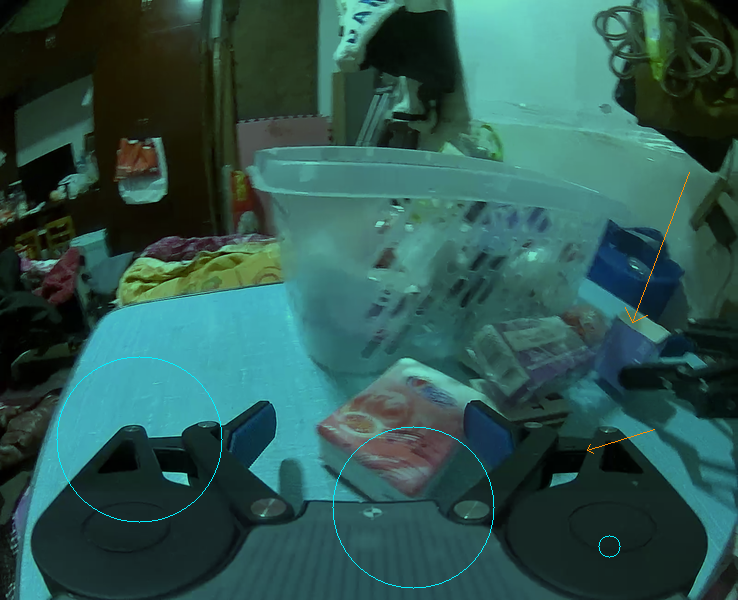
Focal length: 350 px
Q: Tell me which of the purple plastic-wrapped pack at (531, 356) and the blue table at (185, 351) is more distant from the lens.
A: the blue table
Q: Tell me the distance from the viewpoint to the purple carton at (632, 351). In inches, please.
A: around 7.2 in
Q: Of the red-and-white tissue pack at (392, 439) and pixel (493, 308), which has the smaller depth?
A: the red-and-white tissue pack at (392, 439)
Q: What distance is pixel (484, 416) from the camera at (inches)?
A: around 4.7 in
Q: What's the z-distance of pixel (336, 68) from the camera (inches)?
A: around 86.3 in
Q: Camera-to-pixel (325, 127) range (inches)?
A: around 93.6 in
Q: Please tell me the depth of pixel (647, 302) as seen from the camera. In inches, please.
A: around 20.4 in
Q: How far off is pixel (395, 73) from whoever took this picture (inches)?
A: around 39.3 in
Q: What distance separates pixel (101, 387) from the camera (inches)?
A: around 7.3 in
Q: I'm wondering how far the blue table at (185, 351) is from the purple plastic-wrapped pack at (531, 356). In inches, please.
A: around 8.9 in
